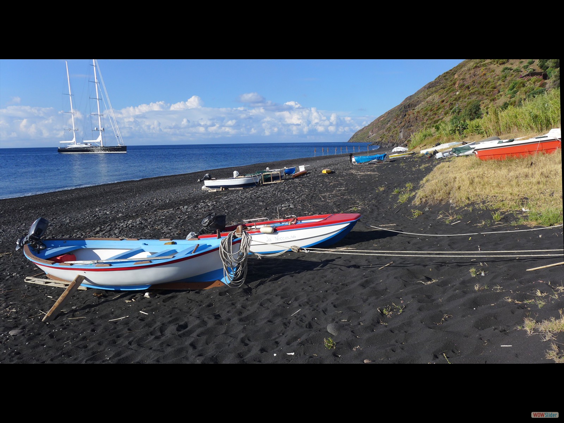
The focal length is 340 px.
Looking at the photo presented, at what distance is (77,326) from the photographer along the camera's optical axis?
6262mm

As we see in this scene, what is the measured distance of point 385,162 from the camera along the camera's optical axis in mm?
28453

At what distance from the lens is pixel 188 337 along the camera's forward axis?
5410mm

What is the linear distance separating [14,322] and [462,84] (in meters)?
59.8

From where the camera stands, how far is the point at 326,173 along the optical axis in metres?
26.1

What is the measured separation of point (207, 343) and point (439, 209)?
26.8ft

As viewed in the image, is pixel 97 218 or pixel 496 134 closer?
pixel 97 218

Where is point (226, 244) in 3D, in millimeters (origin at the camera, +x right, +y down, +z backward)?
(-1173, 708, -7230)

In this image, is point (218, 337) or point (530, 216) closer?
point (218, 337)

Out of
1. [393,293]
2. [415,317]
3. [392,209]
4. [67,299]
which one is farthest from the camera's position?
[392,209]

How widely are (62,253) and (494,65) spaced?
56650 millimetres

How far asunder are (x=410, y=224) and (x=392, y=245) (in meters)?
1.98

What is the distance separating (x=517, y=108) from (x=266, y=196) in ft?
51.5

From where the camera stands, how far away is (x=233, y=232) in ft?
25.2

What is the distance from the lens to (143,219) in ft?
48.6

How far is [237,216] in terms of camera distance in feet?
46.5

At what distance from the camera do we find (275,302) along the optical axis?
627 centimetres

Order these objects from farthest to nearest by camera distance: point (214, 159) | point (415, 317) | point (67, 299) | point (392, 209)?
point (214, 159) → point (392, 209) → point (67, 299) → point (415, 317)

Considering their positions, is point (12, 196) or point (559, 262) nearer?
point (559, 262)

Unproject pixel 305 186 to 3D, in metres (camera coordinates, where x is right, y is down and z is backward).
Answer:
(1.46, -1.55, -20.92)

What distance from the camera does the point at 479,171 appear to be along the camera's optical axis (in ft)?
39.0

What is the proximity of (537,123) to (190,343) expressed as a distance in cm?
1914

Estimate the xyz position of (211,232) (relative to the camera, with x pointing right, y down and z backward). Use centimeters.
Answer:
(-189, 57, -908)
